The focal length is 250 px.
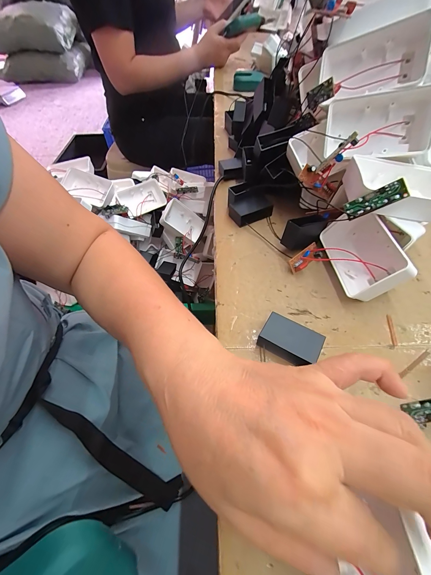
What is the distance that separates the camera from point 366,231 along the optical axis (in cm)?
26.3

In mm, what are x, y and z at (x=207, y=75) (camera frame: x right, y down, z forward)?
(-41, -1120, 1325)

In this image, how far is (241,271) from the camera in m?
0.28

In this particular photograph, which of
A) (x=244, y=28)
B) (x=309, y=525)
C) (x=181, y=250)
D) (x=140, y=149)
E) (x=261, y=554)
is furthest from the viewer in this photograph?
(x=140, y=149)

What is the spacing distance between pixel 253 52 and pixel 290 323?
0.81 meters

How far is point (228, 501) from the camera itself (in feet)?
0.34

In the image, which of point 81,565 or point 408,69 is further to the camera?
point 408,69

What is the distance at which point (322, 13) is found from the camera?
0.25m

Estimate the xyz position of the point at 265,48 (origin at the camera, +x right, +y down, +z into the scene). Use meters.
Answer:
(0.128, -0.616, 0.649)

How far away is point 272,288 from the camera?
0.26m

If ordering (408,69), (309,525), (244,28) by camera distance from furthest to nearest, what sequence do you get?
(244,28), (408,69), (309,525)

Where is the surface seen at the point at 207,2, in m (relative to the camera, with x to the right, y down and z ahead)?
(-0.027, -0.978, 0.862)

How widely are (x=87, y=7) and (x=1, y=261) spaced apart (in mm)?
845

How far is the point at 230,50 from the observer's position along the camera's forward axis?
26.52 inches

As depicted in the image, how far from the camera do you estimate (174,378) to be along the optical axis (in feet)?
0.45

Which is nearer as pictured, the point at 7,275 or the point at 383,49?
the point at 7,275

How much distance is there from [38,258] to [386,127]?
34.5cm

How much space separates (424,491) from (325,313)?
163 mm

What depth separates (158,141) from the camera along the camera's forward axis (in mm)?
882

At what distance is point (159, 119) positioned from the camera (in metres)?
0.86

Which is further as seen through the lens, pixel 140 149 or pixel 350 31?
pixel 140 149

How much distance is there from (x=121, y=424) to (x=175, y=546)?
15.8 cm

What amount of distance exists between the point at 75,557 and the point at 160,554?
0.27 metres
